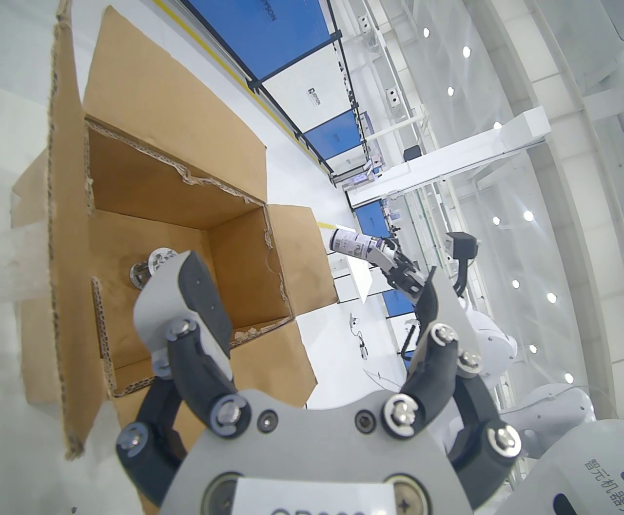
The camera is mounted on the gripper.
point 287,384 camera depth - 1 ft
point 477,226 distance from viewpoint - 21 ft
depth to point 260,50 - 7 ft
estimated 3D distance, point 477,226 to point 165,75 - 25 ft
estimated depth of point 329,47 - 8 ft
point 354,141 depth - 15 ft
